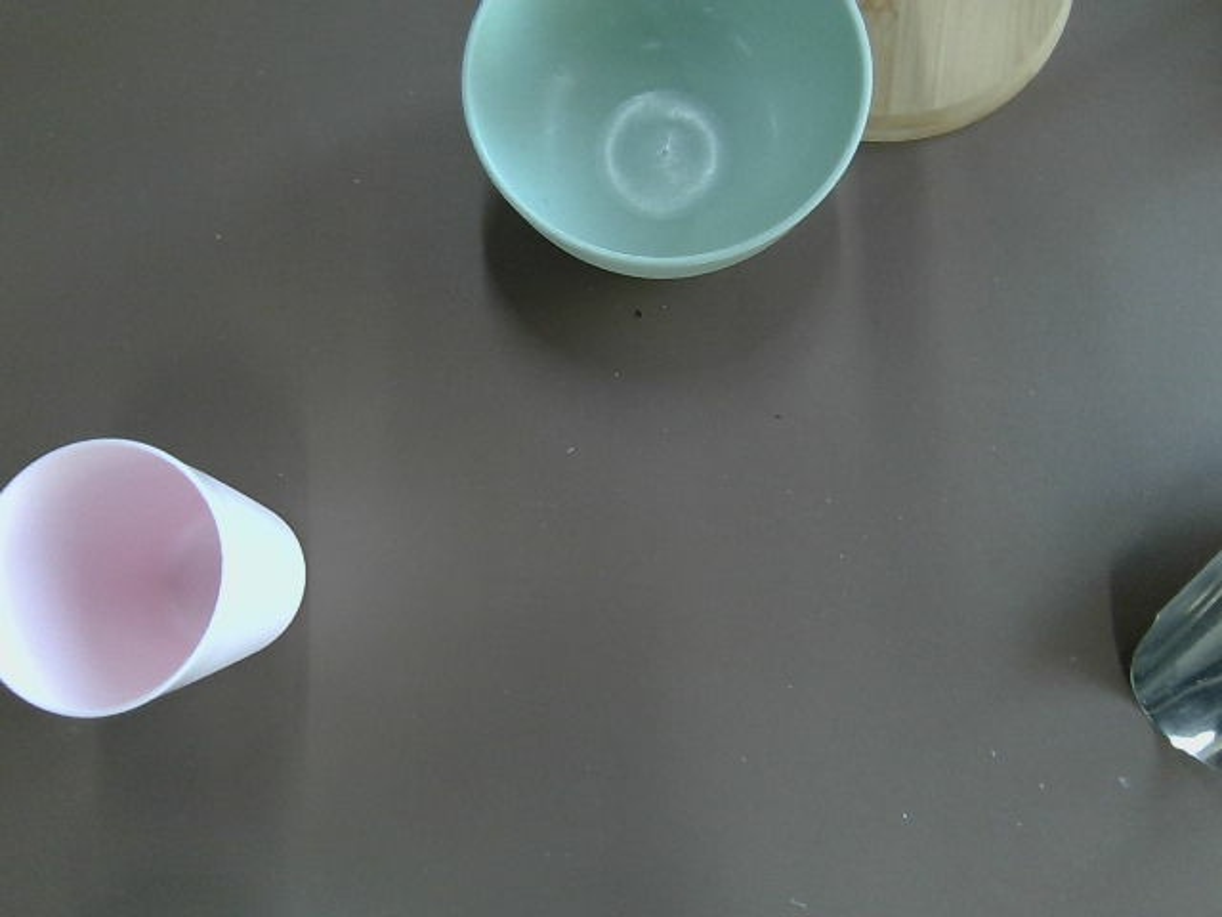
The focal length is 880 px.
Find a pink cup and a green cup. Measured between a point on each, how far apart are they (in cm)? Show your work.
Pink cup: at (146, 577), depth ≈ 32.0 cm
Green cup: at (663, 134), depth ≈ 33.7 cm
Offset in the image plane ≈ 25.2 cm
Depth offset = 33.7 − 32.0 = 1.7 cm
Total distance = √(offset in the image plane² + depth offset²) = √(25.2² + 1.7²) = 25.3 cm
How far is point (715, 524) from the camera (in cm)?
32.3
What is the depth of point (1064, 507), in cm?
31.8
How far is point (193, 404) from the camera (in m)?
0.34
